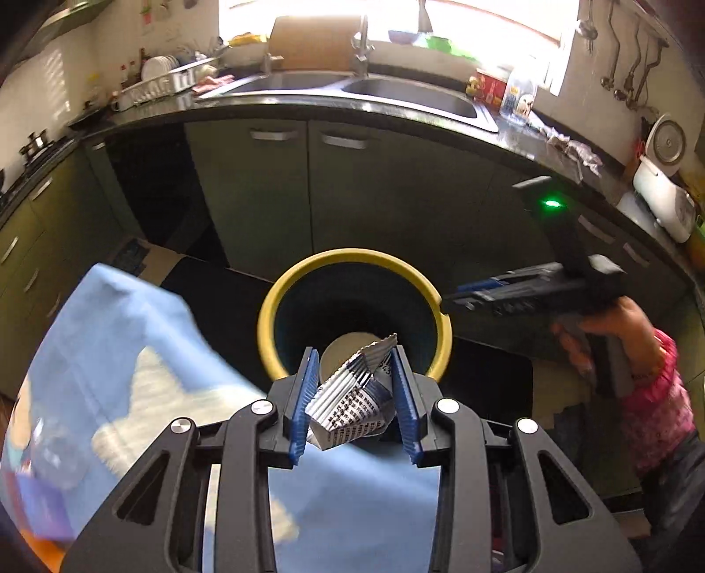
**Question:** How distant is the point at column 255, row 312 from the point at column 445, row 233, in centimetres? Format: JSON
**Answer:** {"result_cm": 74.5}

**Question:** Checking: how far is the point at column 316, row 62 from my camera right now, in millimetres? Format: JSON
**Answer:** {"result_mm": 719}

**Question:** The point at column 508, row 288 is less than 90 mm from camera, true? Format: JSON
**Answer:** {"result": false}

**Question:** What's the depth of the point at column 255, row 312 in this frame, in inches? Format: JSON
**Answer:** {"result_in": 39.7}

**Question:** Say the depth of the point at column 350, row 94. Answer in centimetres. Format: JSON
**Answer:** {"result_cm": 48.8}

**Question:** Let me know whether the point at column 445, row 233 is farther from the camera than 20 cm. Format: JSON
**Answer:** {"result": true}

